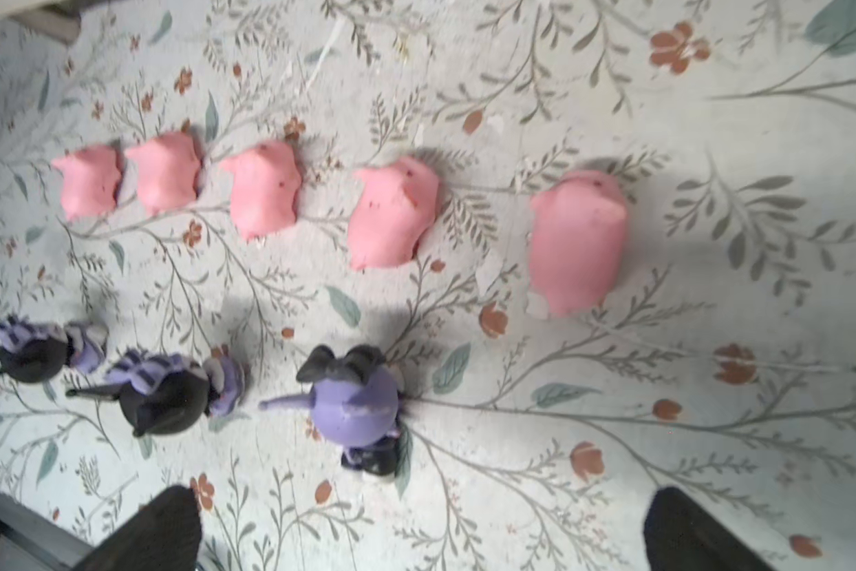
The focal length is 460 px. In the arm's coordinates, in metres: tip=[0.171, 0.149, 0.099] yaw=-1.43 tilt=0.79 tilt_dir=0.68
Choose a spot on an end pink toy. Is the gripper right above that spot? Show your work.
End pink toy: at (578, 238)
Spot straight below the gripper: (529, 433)
Error right in the image ≈ 0.026 m
Error up in the image ≈ 0.063 m
Image right, in the arm's axes = (cos(yaw), sin(yaw)) = (cos(-1.43), sin(-1.43)) = (0.140, -0.990)
Image up, in the arm's axes = (-sin(yaw), cos(yaw)) = (0.990, 0.140)
Move = error right × image right + error up × image up = 0.026 × (0.140, -0.990) + 0.063 × (0.990, 0.140) = (0.066, -0.017) m
Goal = tip + move = (0.171, 0.149) + (0.066, -0.017) = (0.237, 0.132) m
Length of the move = √(0.066² + (-0.017)²) = 0.068 m
Lined up (within 0.02 m)? 0.068 ≥ 0.02, so no
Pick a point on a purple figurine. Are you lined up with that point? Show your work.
Purple figurine: at (353, 399)
Spot straight below the gripper: (529, 433)
Error right in the image ≈ -0.054 m
Error up in the image ≈ 0.013 m
Image right, in the arm's axes = (cos(yaw), sin(yaw)) = (cos(-1.43), sin(-1.43)) = (0.140, -0.990)
Image up, in the arm's axes = (-sin(yaw), cos(yaw)) = (0.990, 0.140)
Move = error right × image right + error up × image up = -0.054 × (0.140, -0.990) + 0.013 × (0.990, 0.140) = (0.005, 0.055) m
Goal = tip + move = (0.171, 0.149) + (0.005, 0.055) = (0.176, 0.204) m
Length of the move = √(0.005² + 0.055²) = 0.055 m
Lined up (within 0.02 m)? 0.055 ≥ 0.02, so no
